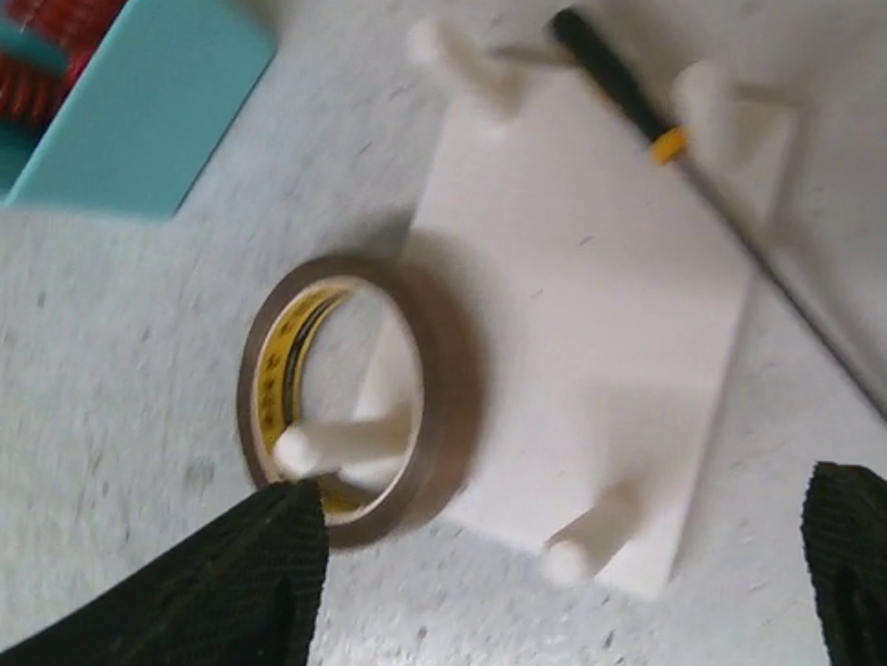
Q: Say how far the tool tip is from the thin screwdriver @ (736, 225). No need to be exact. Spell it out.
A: Fifteen centimetres
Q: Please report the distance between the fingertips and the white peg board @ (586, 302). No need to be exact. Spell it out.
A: Fourteen centimetres
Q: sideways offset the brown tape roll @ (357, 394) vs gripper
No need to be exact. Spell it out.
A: Left: seven centimetres
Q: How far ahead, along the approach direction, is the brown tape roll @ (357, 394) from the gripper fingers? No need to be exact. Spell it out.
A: Fifteen centimetres
